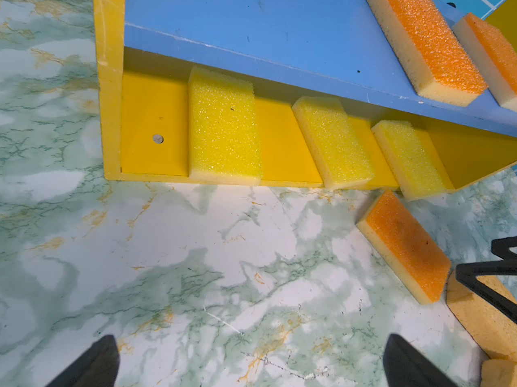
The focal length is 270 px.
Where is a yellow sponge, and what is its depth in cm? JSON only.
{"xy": [226, 161], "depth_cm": 25.6}
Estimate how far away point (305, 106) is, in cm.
34.3
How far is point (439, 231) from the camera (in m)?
0.401
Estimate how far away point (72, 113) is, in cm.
24.6
